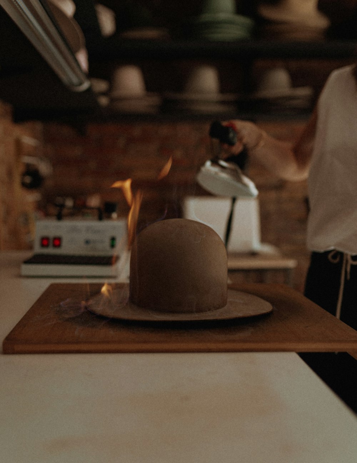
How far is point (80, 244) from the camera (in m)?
1.477
